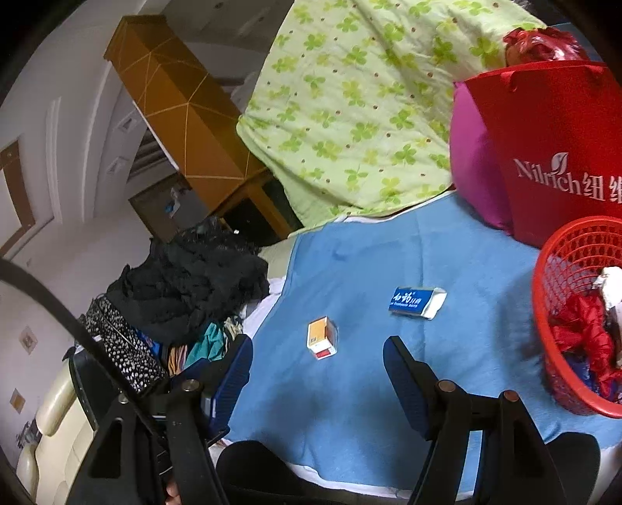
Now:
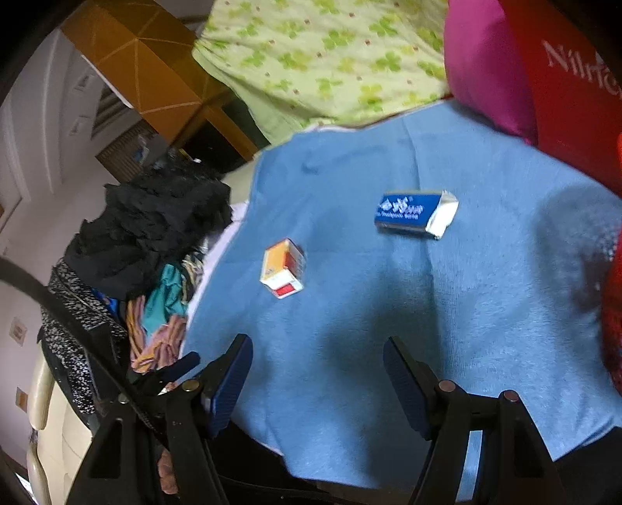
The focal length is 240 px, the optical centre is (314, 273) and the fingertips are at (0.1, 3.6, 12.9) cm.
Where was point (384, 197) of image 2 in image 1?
[397, 290]
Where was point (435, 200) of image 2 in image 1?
[429, 294]
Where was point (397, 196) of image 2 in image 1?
[405, 291]
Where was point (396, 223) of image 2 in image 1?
[402, 310]
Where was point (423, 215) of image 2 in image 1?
[420, 305]
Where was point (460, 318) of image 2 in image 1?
[441, 369]
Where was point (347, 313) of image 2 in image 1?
[368, 370]
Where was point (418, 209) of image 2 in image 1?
[418, 300]
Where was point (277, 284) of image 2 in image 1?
[318, 349]
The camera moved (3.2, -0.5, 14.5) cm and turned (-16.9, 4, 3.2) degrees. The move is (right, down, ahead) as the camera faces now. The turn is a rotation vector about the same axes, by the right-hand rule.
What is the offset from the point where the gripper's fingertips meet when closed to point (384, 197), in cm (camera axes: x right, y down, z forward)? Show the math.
Match in image 1: (397, 290)
Lens distortion: too large to triangulate
Estimated depth ≈ 29.2 cm
Right of the camera ≈ 9.1 cm
Down from the camera ≈ -10.0 cm
From the fingertips = (right, down, depth) - fingertips = (9.1, -10.0, 29.2) - (0.1, 3.6, 12.9) = (9.0, -13.6, 16.3) cm
Is that point where the fingertips would close? no
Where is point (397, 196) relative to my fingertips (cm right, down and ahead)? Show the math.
Match in image 1: (405, 291)
Lens distortion: too large to triangulate
Estimated depth ≈ 27.6 cm
Right of the camera ≈ 10.3 cm
Down from the camera ≈ -9.6 cm
From the fingertips = (right, down, depth) - fingertips = (10.3, -9.6, 27.6) - (0.1, 3.6, 12.9) = (10.2, -13.2, 14.7) cm
Is that point where the fingertips would close? no
